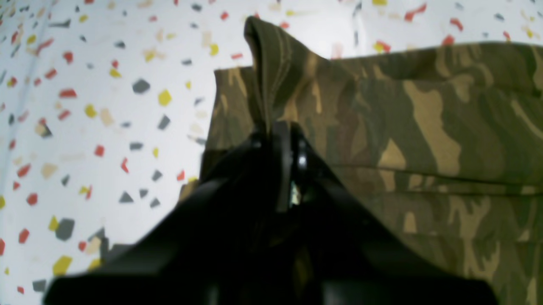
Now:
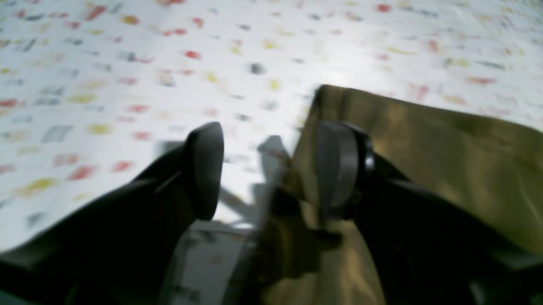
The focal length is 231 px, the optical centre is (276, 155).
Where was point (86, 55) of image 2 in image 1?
[8, 122]
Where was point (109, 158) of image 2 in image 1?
[36, 224]
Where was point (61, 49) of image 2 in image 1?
out of view
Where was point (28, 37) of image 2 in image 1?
out of view
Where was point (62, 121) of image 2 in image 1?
out of view
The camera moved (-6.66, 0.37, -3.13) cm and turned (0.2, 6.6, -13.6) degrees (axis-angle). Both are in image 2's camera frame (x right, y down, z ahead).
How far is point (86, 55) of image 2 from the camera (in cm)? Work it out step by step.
In image 1: (8, 122)
Lens distortion: too large to triangulate
Depth by eye ≈ 18.7 cm
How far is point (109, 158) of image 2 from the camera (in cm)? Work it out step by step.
In image 1: (36, 224)
Lens distortion: small
Corrected for the turn = (36, 224) rotated by (-0.2, -6.6, 13.6) degrees = (-39, 165)
Parallax in x = -39 − 109 = -148 px
Pixels from centre = -39 − 276 = -315 px
Depth = (focal length × move right − pixels from centre × move ahead) ÷ parallax = (231 × (-6.66) − (-315) × (-3.13)) ÷ (-148) = (-1538.46 − 985.95) ÷ (-148) = -2524.41 ÷ (-148) = 17.1 cm
